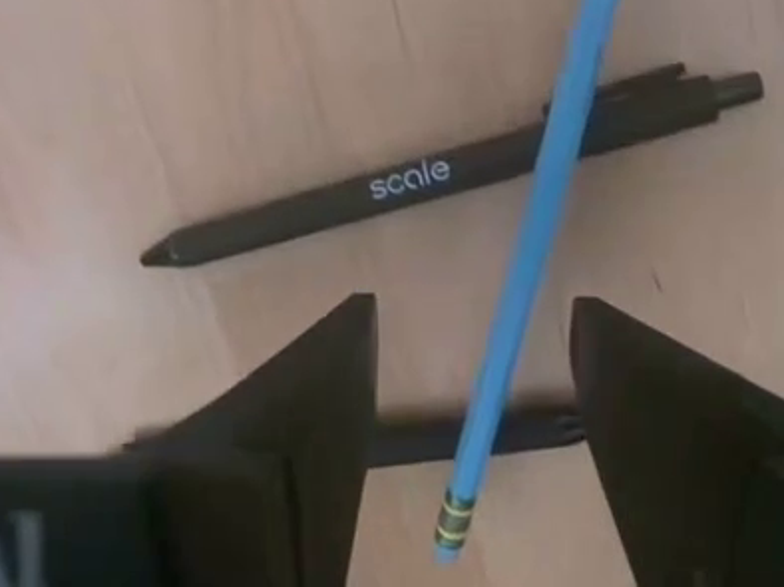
<question>Relative to the gripper, how far over to the left or right is the light blue pencil at [552, 197] (mm)? Digits only. Positive means right.</question>
<answer>18</answer>
<question>Relative to the gripper, how far over to the left or right is the black pen at [442, 170] (mm)? Digits only. Use signs: + is right.</question>
<answer>-5</answer>
<question>would 100 millimetres of forward travel leave the gripper short of the black pen at [442, 170]</question>
<answer>No.</answer>
